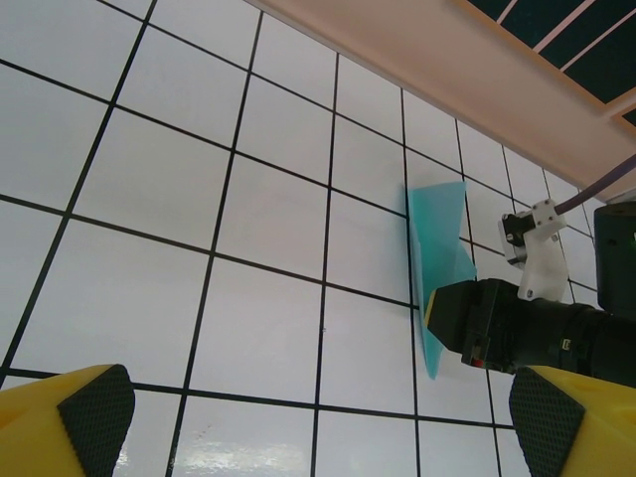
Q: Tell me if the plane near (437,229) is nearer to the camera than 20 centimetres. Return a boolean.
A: false
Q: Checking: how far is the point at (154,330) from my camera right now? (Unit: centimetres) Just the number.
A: 26.1
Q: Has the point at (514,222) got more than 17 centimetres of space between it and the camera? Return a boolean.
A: true
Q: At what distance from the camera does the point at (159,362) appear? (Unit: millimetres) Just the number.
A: 255
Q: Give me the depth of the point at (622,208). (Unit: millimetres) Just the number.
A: 224
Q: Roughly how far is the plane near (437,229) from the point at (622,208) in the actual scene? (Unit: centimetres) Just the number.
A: 20.2
